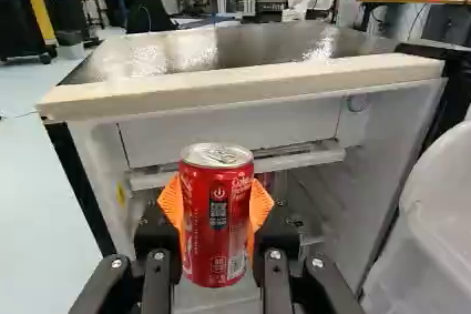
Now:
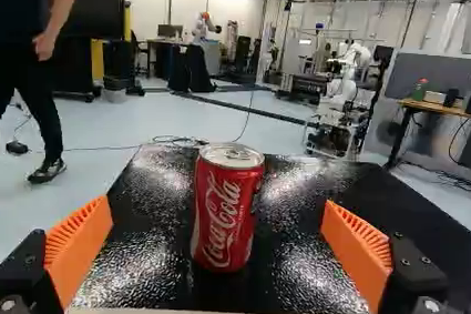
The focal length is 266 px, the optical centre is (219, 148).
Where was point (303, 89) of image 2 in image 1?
[267, 10]
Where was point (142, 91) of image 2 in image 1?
[100, 41]
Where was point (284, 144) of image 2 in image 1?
hidden
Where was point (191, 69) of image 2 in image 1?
[147, 9]
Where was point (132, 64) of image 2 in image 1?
[82, 15]
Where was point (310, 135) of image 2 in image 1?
hidden
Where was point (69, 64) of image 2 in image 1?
[13, 25]
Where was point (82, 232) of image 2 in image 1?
moved
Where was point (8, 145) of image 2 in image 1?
out of view
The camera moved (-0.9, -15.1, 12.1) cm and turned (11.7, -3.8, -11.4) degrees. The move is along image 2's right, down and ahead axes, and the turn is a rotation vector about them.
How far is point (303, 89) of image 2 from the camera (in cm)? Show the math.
Match in image 1: (267, 10)
Lens distortion: small
Without the rotation = (267, 10) rotated by (-11.7, 3.8, 11.4) degrees = (301, 84)
Shift in y = 84 − 89 = -5 px, too small to triangulate
Depth ≈ 613.3 cm
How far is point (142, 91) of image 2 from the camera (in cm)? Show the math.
Match in image 1: (100, 41)
Lens distortion: small
Without the rotation = (100, 41) rotated by (-11.7, 3.8, 11.4) degrees = (143, 84)
Shift in y = 84 − 91 = -7 px, too small to triangulate
Depth ≈ 486.0 cm
